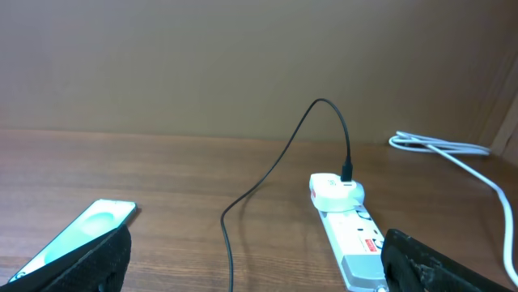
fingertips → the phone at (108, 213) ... 35.2 centimeters
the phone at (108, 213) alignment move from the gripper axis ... left by 21.1 centimeters and down by 17.1 centimeters
